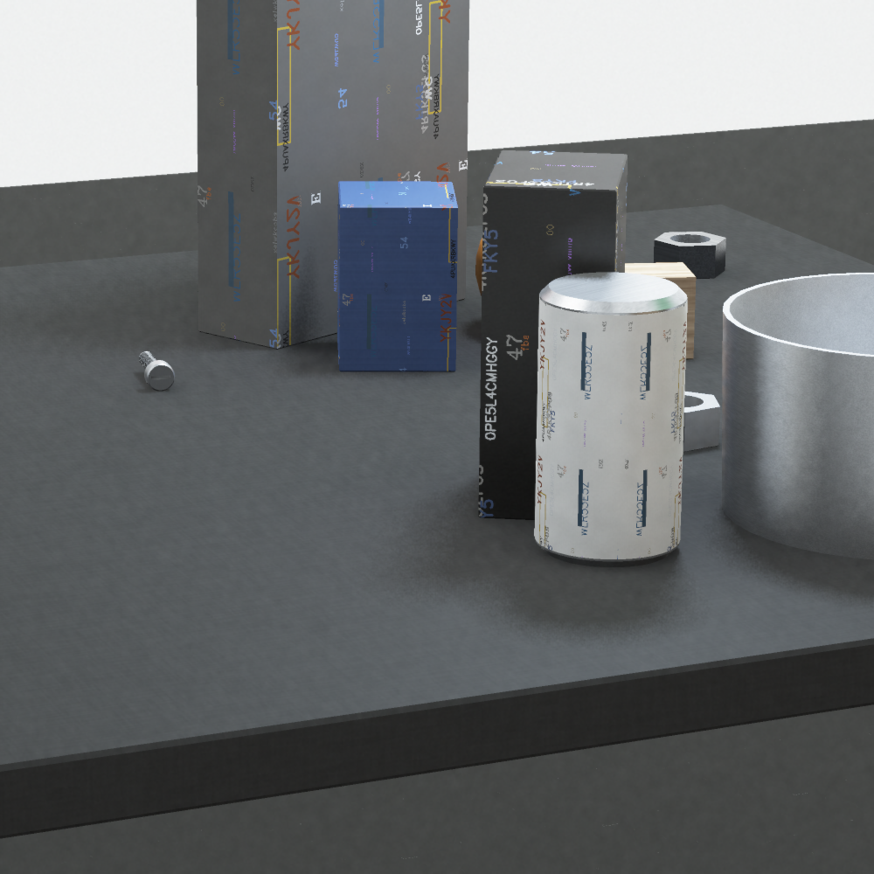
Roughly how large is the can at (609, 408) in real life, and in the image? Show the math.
True span: about 13.2 cm
Edge pixels: (605, 567), (614, 273)
Span in pixels = sqrt((614 - 605)^2 + (567 - 273)^2) = 294 px
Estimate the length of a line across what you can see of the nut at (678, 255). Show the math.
True span: about 4.2 cm
Edge pixels: (654, 255), (724, 255)
Span in pixels = 724 - 654 = 70 px
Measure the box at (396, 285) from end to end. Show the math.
True span: about 10.6 cm
Edge pixels: (396, 370), (398, 181)
Span in pixels = sqrt((398 - 396)^2 + (370 - 181)^2) = 189 px
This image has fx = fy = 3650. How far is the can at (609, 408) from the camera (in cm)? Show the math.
Distance = focal length * true span / span in pixels = 3650 * 13.2 / 294 = 163.9 cm
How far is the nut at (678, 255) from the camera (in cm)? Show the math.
Distance = focal length * true span / span in pixels = 3650 * 4.2 / 70 = 219.0 cm
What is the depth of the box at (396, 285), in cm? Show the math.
Distance = focal length * true span / span in pixels = 3650 * 10.6 / 189 = 204.7 cm
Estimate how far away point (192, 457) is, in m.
1.796
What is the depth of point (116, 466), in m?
1.779
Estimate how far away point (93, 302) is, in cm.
210.5
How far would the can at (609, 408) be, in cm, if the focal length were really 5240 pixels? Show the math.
Distance = focal length * true span / span in pixels = 5240 * 13.2 / 294 = 235.3 cm
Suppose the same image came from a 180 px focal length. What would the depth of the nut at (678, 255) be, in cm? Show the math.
Distance = focal length * true span / span in pixels = 180 * 4.2 / 70 = 10.8 cm
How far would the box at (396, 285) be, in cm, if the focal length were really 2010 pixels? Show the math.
Distance = focal length * true span / span in pixels = 2010 * 10.6 / 189 = 112.7 cm
